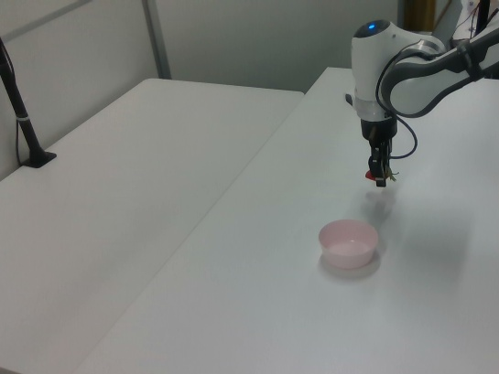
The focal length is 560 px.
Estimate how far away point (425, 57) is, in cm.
97.9
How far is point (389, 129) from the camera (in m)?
1.14
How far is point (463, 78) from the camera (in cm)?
92.7
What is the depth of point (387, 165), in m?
1.26
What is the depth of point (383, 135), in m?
1.15
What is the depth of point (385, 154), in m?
1.19
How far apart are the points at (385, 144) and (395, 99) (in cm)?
22.0
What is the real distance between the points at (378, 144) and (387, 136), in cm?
2.6
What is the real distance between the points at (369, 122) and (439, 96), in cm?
20.6
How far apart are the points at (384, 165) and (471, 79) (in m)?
0.31
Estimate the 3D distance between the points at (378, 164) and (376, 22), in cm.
27.9
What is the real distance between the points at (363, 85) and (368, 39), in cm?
9.3
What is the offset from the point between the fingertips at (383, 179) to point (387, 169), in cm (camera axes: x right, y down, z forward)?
1.1, -2.3, 0.4
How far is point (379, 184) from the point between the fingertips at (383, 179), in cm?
3.4
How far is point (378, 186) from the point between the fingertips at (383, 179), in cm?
3.5
